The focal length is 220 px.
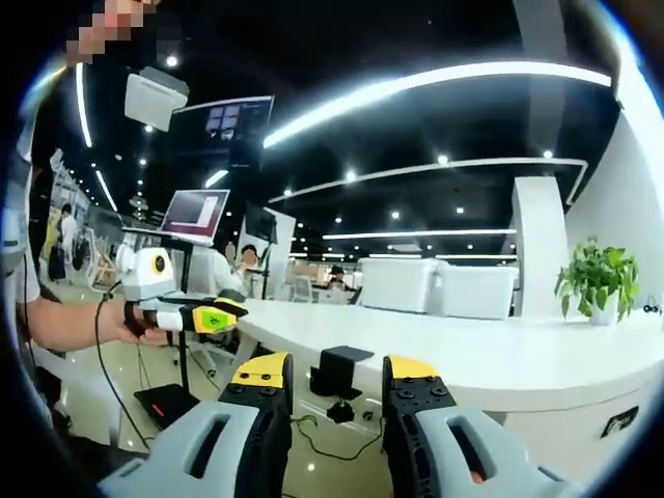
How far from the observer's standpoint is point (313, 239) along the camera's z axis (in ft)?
16.862

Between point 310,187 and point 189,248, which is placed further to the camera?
point 310,187

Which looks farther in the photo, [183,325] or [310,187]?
[310,187]

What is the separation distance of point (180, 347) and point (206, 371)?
704mm

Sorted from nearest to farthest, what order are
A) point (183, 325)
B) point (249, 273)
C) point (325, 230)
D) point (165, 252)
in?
point (183, 325)
point (165, 252)
point (249, 273)
point (325, 230)

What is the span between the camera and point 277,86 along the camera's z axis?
6.906 feet

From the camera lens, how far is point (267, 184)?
4.517 m

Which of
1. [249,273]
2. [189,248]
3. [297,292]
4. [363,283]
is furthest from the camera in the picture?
[297,292]

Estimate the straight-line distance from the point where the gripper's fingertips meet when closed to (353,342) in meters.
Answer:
0.224

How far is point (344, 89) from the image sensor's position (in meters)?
2.125

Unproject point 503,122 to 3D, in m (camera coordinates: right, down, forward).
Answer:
(2.124, -1.672, 1.938)

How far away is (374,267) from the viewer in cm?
120.2

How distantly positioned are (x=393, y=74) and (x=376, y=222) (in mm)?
3527

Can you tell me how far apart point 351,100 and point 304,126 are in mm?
700

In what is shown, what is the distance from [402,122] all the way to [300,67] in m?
1.503

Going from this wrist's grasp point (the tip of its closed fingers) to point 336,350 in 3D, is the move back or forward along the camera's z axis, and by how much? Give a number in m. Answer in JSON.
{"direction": "forward", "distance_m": 0.132}

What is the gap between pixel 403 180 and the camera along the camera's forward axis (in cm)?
371.6

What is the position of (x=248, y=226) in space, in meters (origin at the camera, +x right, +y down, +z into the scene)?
(-0.909, -0.225, 1.988)

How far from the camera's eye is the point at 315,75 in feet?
6.371

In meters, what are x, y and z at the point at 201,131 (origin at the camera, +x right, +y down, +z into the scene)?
(-0.668, -0.564, 0.773)

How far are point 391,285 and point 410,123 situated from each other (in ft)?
7.956

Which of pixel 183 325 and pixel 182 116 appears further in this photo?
pixel 182 116

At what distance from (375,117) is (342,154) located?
3.148 feet

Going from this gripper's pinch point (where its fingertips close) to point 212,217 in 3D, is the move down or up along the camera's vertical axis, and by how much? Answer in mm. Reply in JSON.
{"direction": "up", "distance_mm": 192}

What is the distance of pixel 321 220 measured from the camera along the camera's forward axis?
519.1 cm

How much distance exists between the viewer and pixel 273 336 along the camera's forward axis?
31.4cm

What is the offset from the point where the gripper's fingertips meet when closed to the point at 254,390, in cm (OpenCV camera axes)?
(-4.4, -0.3, -6.3)
